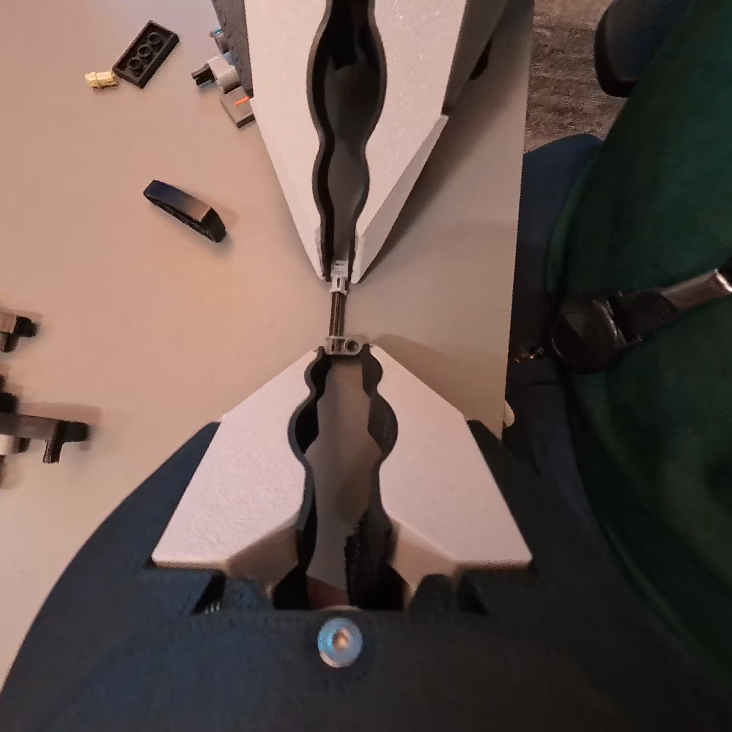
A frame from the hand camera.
Along the camera's viewing axis, the surface at (678, 243) is 13.5 cm out.
The depth at the surface at (7, 576) is 12.9 cm.
The camera's distance to the surface at (680, 355) comes out to 12.9 cm.
In camera coordinates, the surface at (621, 17) has a depth of 27.3 cm.
